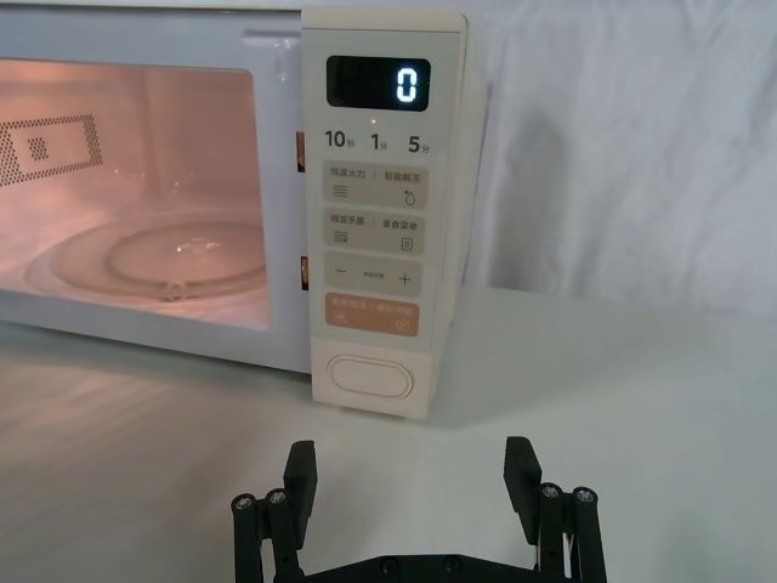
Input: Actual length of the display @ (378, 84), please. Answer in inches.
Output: I'd guess 2.1 in.
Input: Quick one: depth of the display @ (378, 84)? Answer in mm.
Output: Depth: 237 mm.
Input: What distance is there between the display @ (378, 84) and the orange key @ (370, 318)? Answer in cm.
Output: 13.3 cm or so.
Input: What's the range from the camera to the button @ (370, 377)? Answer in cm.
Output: I'd estimate 31.4 cm.
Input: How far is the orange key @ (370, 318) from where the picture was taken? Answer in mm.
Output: Maybe 295 mm.
